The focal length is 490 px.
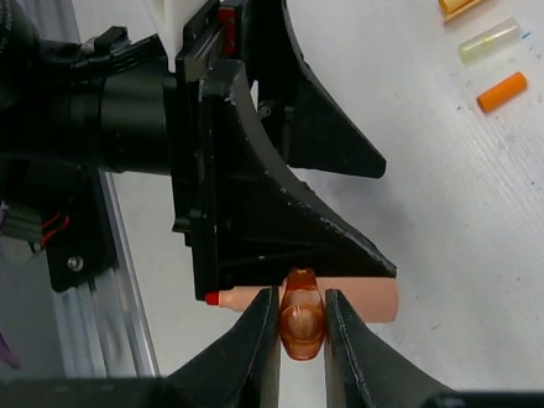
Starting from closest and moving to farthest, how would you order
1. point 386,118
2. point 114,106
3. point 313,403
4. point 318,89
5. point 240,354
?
point 240,354 < point 114,106 < point 318,89 < point 313,403 < point 386,118

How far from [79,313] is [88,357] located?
0.040 metres

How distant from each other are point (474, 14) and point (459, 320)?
0.692 ft

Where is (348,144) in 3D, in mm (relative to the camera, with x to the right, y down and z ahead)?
(44, -34, 279)

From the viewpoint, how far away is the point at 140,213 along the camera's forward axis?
43.6 cm

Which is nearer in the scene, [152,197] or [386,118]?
[386,118]

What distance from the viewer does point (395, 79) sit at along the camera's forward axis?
1.147 feet

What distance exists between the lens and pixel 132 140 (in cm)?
20.9

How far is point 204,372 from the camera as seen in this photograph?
0.081m

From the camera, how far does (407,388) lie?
0.235ft

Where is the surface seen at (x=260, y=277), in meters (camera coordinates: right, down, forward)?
(-0.005, 0.031, 0.204)

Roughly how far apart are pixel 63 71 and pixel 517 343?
0.888 feet

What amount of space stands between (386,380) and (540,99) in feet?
0.932

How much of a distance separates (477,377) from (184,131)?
0.217 m

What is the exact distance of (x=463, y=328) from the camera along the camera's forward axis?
28.5 centimetres

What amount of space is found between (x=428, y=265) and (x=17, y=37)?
247mm

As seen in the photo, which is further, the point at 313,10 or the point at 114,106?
the point at 313,10

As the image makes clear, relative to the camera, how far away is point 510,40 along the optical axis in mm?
316

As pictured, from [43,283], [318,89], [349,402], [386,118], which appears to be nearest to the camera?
[349,402]

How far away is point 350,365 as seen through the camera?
0.085 m

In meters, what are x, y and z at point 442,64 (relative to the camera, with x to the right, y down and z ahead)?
(0.119, -0.097, 0.335)

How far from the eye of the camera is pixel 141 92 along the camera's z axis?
0.669 ft

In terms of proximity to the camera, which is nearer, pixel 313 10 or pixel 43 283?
pixel 313 10
